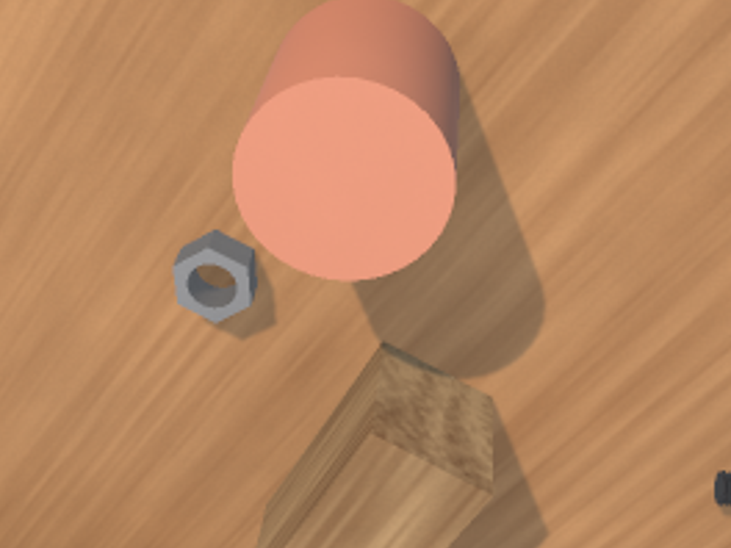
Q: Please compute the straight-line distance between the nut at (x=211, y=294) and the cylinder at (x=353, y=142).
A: about 74 mm
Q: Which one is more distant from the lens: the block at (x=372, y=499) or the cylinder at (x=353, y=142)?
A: the block
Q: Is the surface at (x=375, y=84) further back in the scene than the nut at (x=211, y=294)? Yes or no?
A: no
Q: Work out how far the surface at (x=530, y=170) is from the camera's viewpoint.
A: about 227 mm
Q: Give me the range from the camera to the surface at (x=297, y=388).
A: about 259 mm
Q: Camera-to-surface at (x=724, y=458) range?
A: about 259 mm
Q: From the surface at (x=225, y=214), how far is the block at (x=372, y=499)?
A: about 67 mm
